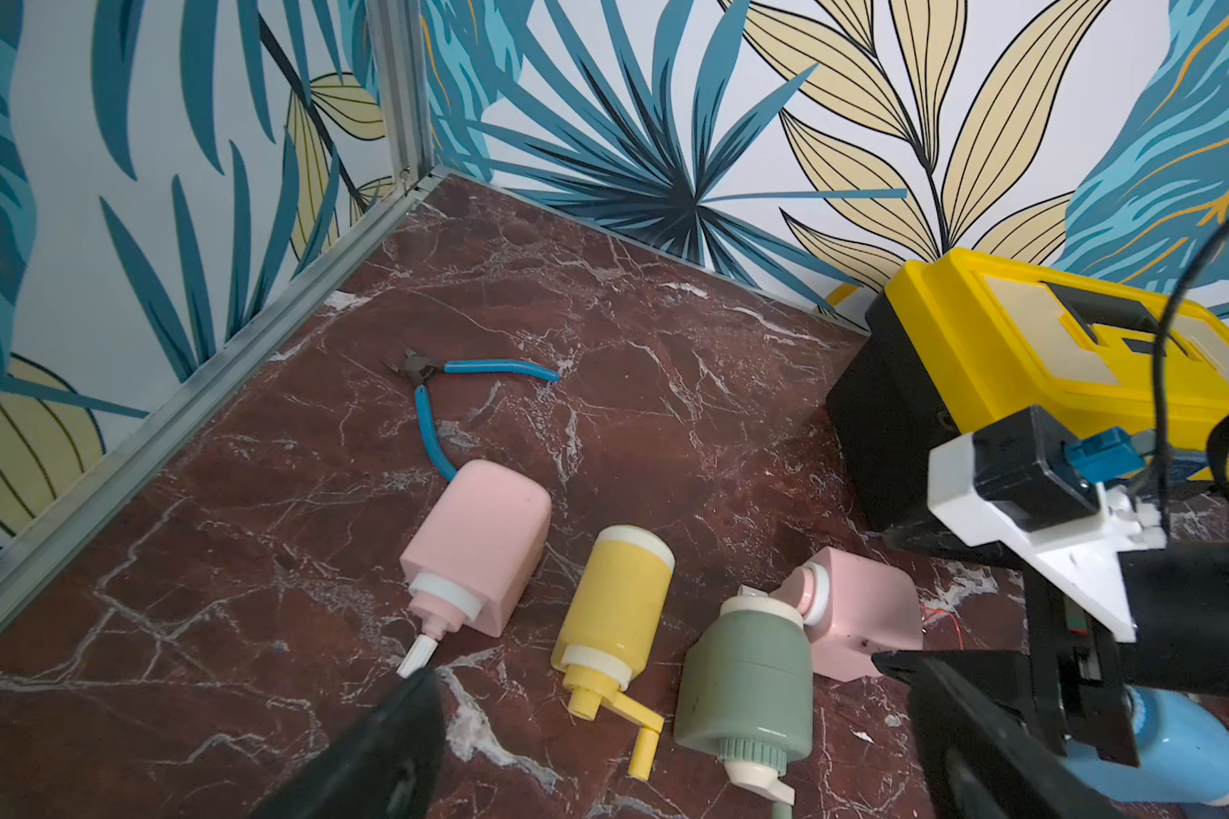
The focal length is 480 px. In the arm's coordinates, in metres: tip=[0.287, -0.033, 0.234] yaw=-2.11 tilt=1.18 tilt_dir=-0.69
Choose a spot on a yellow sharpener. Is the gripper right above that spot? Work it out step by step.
Yellow sharpener: pixel (601, 652)
Going straight down, the gripper lands at: (538, 775)
Error right in the image ≈ 0.013 m
Error up in the image ≈ 0.040 m
Image right, in the arm's axes = (cos(yaw), sin(yaw)) = (cos(-2.11), sin(-2.11)) = (-0.513, -0.858)
Image up, in the arm's axes = (-sin(yaw), cos(yaw)) = (0.858, -0.513)
Move = error right × image right + error up × image up = 0.013 × (-0.513, -0.858) + 0.040 × (0.858, -0.513) = (0.028, -0.032) m
New position = tip + move = (0.287, -0.033) + (0.028, -0.032) = (0.315, -0.065) m
Distance to move = √(0.028² + (-0.032)²) = 0.043 m
Lined up (within 0.02 m)? 0.043 ≥ 0.02, so no
